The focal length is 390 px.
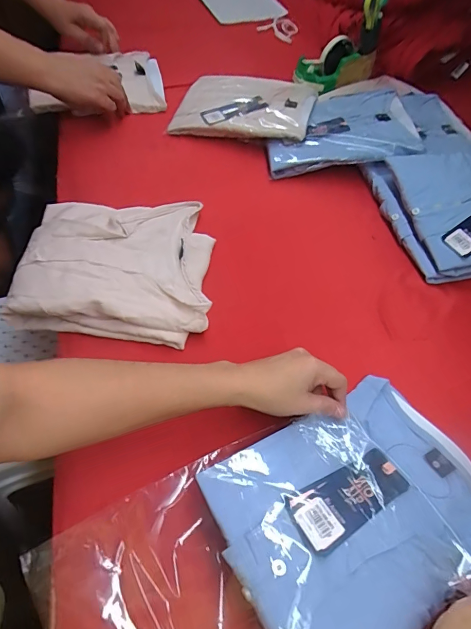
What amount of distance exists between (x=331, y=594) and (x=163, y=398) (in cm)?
20.9

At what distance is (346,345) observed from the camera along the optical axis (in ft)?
1.633

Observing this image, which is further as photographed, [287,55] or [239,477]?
[287,55]

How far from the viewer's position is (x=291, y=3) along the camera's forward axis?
1108 millimetres

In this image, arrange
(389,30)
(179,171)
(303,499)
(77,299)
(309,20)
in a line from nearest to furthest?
(303,499) < (77,299) < (179,171) < (389,30) < (309,20)

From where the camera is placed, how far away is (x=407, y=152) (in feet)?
2.072

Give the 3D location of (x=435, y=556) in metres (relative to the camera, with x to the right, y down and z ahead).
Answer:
(0.175, 0.211, 0.339)

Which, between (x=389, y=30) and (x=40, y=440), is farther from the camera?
(x=389, y=30)

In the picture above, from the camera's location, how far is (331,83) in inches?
31.95

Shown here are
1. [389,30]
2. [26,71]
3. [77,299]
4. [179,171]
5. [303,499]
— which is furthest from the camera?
[389,30]

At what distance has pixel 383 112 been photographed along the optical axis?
0.700 m

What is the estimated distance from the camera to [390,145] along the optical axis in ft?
2.104

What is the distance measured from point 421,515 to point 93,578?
29.2 cm

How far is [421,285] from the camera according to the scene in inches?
21.97

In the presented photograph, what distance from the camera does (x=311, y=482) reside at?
36.2 centimetres

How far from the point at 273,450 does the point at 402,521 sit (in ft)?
0.421

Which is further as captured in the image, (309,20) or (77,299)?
(309,20)

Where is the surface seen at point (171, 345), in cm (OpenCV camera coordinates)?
(-7.9, 3.8, 47.7)

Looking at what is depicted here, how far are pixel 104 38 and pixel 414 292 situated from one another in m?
0.830

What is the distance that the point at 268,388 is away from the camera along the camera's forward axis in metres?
0.377

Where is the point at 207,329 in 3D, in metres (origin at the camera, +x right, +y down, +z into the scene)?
(-0.035, 0.018, 0.486)

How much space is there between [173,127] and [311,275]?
40.6 centimetres

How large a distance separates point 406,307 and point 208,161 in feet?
1.369
